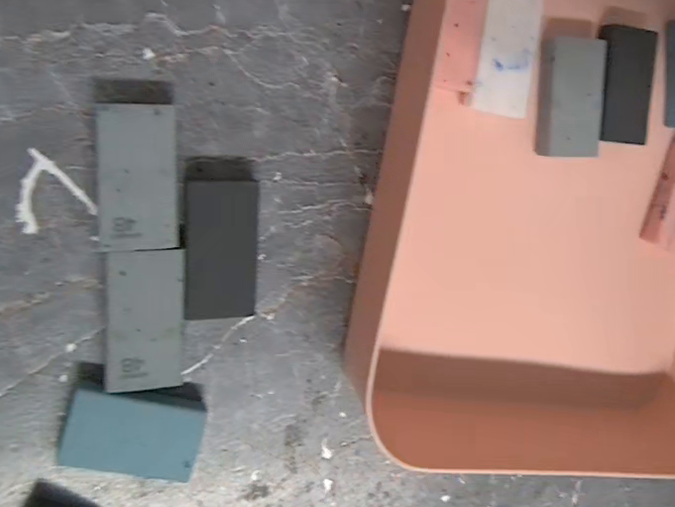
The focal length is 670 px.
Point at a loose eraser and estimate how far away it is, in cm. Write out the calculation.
Location: (133, 182)
Edge pixels: (135, 80), (142, 250)
Apparent size = √((142 − 135)² + (250 − 80)²) = 170 px
True size ≈ 5.2 cm
Distance = focal length × true size ÷ apparent size = 670 × 5.2 ÷ 170 = 20.5 cm
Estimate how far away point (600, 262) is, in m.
0.289
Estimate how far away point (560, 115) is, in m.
0.260
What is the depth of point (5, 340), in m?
0.212
